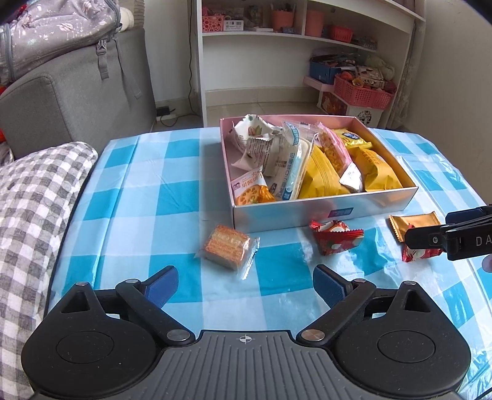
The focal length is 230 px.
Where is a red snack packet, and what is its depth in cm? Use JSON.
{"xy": [334, 236], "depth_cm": 21.1}
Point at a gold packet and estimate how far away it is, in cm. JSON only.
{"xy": [422, 220], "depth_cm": 26.0}
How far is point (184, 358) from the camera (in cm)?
5.0
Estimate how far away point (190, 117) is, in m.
1.109
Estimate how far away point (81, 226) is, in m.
0.249
